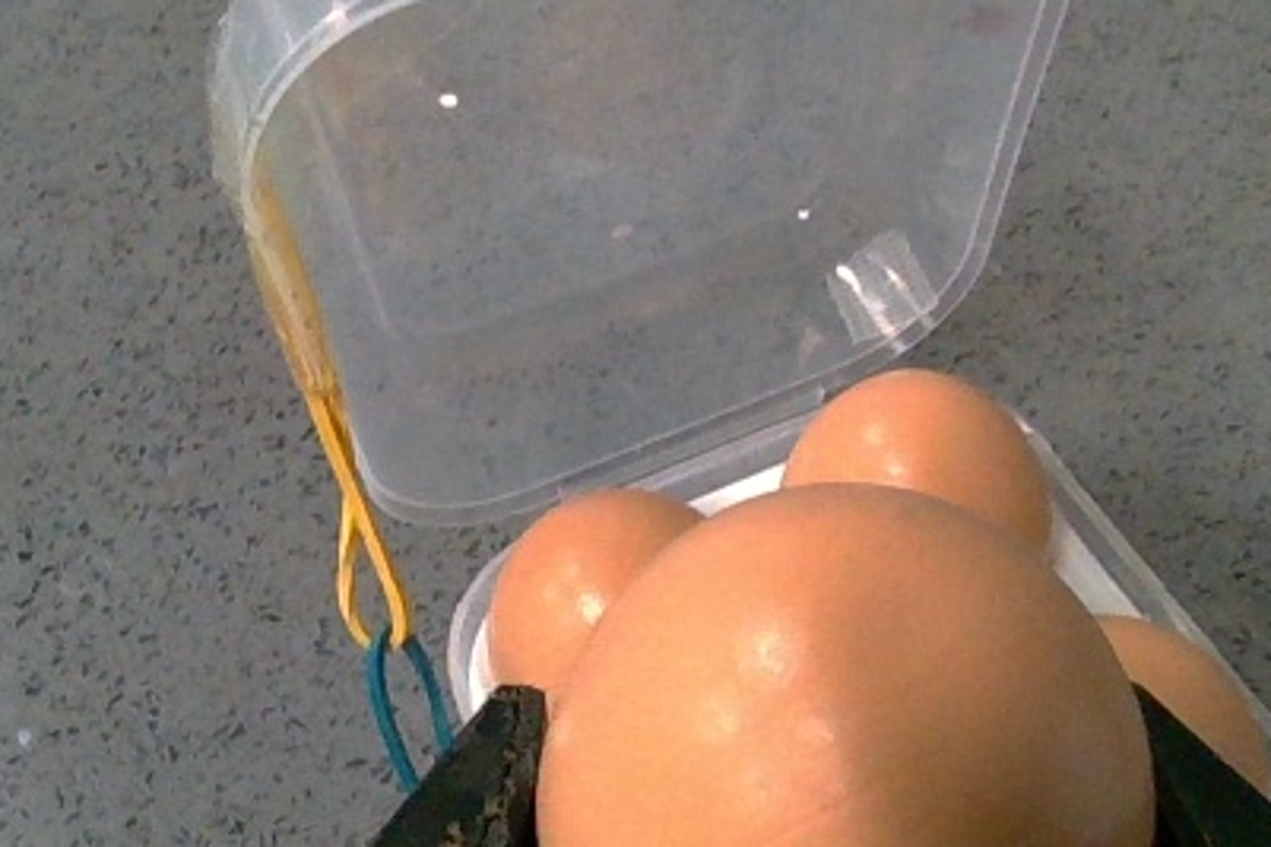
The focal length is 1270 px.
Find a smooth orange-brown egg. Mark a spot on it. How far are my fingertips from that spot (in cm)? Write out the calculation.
Where the fingertips would meet: at (786, 727), depth ≈ 10.0 cm
Smooth orange-brown egg: at (844, 791), depth ≈ 7.2 cm
Forward = object depth − fingertip depth = 7.2 − 10.0 = -2.8 cm
Right of the fingertips ≈ 0.1 cm
Down from the fingertips ≈ -0.3 cm
Total distance = √(forward² + right² + down²) = √((-2.8)² + 0.1² + (-0.3)²) = 2.8 cm
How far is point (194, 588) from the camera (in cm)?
23.4
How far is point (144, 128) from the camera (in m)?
0.321
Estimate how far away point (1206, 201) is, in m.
0.289
